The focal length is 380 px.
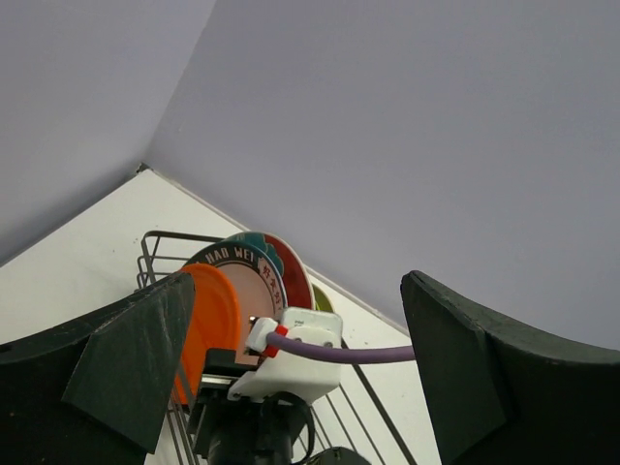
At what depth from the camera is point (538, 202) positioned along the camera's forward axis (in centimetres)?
73.1

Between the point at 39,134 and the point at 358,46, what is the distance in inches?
19.00

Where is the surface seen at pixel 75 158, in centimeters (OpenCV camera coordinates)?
(-32.1, -10.7, 50.7)

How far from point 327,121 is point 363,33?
0.156 meters

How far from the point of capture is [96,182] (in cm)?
62.3

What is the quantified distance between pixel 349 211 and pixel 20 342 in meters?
0.725

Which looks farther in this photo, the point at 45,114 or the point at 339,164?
the point at 339,164

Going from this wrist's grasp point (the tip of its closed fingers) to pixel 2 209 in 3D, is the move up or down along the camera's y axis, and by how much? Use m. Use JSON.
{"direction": "up", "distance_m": 0.048}

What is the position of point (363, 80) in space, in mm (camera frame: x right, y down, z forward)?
(89, -273, 657)

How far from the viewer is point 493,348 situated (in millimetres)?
77

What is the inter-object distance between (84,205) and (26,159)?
0.231m

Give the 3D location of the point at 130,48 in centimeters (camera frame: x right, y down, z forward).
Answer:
(-22.8, -23.6, 46.8)

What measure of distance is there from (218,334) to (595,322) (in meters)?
0.878

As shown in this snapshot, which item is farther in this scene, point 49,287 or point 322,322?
point 49,287

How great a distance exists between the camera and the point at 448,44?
2.002 ft

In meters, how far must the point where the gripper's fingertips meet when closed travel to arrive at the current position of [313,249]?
0.696

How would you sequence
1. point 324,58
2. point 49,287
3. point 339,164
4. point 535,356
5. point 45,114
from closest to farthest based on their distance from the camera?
point 535,356 → point 45,114 → point 49,287 → point 324,58 → point 339,164

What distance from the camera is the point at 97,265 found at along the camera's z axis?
51.4cm

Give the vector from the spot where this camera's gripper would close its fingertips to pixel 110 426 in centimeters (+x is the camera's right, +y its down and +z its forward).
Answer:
(-4.2, 2.9, -6.0)

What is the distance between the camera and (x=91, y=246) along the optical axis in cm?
53.2

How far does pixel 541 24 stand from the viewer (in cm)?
57.8

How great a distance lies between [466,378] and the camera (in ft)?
0.296

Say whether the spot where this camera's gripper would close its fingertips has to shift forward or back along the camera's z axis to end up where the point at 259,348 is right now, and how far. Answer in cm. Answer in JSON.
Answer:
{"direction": "forward", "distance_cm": 6.5}

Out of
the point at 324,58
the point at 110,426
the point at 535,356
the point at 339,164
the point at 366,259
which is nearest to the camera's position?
the point at 535,356

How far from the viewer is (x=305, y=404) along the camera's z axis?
0.255 meters

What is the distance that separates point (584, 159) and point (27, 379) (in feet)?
2.743

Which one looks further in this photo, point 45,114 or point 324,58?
point 324,58
